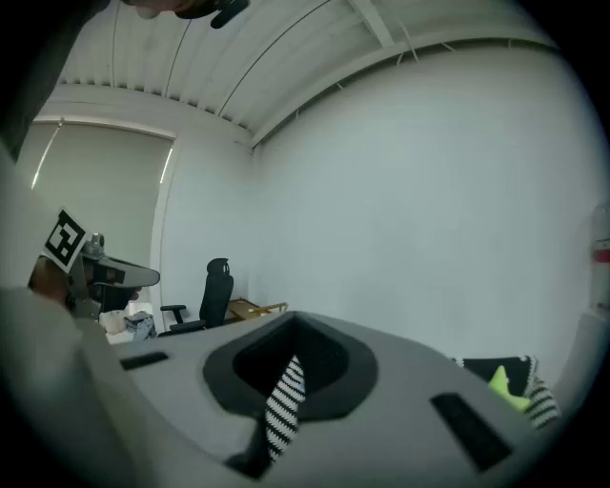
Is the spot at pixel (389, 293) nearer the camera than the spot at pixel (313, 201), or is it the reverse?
spot at pixel (389, 293)
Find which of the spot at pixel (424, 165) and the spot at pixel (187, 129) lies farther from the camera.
spot at pixel (187, 129)
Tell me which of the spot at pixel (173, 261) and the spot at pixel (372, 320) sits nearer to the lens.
spot at pixel (372, 320)
